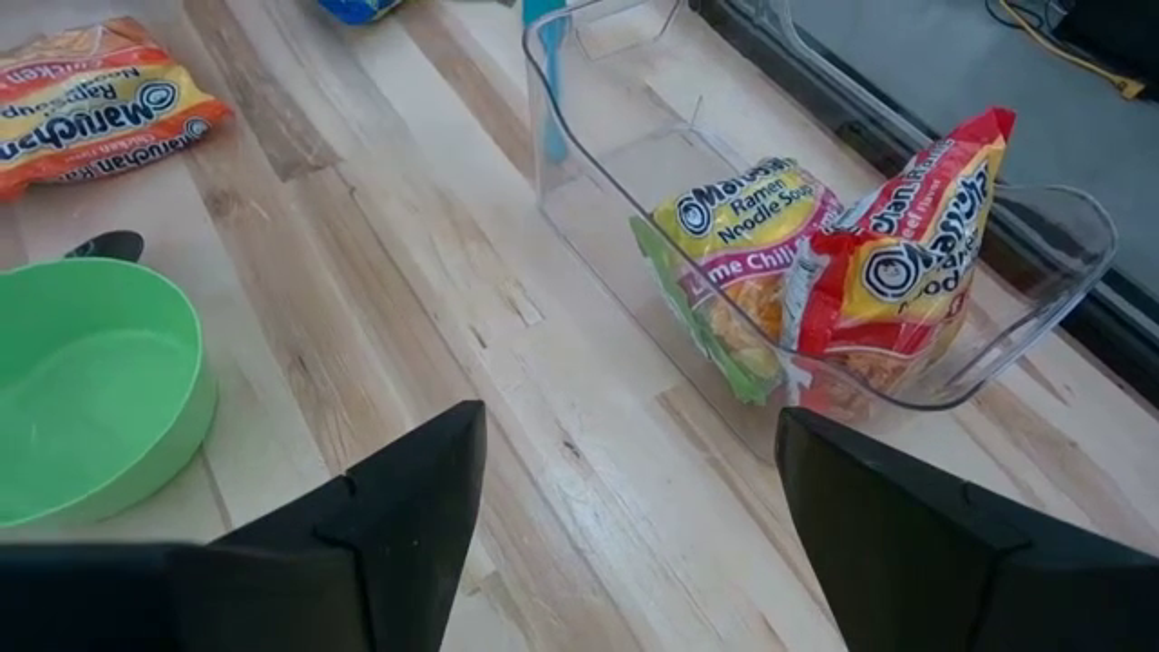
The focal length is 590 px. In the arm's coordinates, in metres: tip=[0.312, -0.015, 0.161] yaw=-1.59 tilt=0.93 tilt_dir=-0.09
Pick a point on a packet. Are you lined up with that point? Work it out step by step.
Packet: pixel (105, 107)
Going straight down, the gripper lands at: (569, 589)
Offset right in the picture ≈ -0.271 m
Offset up in the picture ≈ 0.244 m
Picture right, in the arm's axes = (cos(yaw), sin(yaw)) = (cos(-1.59), sin(-1.59)) = (-0.019, -1.000)
Picture up, in the arm's axes = (-sin(yaw), cos(yaw)) = (1.000, -0.019)
Move = offset right × picture right + offset up × picture up = -0.271 × (-0.019, -1.000) + 0.244 × (1.000, -0.019) = (0.249, 0.266) m
New position = tip + move = (0.312, -0.015) + (0.249, 0.266) = (0.561, 0.251) m
Length of the move = √(0.249² + 0.266²) = 0.364 m
Lined up (within 0.02 m)? 0.364 ≥ 0.02, so no
